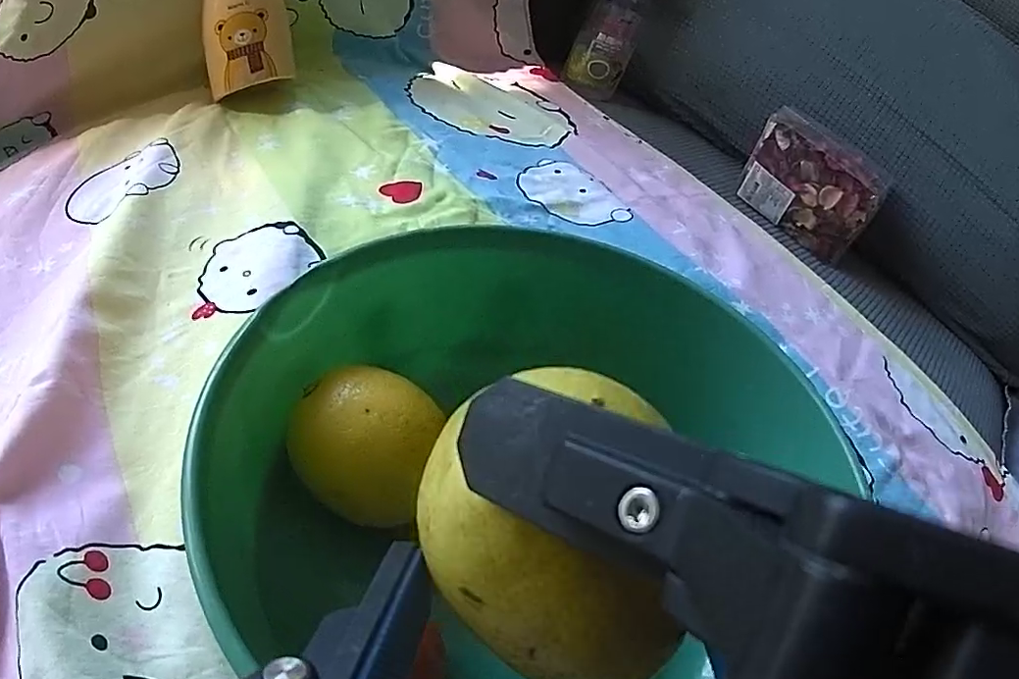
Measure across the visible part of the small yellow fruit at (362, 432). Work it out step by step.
True size ≈ 4.8 cm
Opposite edges: (337, 513), (382, 369)
Size in pixels = sqrt((382 - 337)^2 + (513 - 369)^2) = 151 px
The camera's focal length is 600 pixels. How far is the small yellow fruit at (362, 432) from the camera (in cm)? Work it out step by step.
Depth = focal length * true size / size in pixels = 600 * 4.8 / 151 = 19.1 cm
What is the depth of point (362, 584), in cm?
18.5
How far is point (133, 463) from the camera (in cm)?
18.1
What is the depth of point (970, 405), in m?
0.438
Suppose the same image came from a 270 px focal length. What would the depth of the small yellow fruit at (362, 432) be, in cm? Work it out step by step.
Depth = focal length * true size / size in pixels = 270 * 4.8 / 151 = 8.6 cm
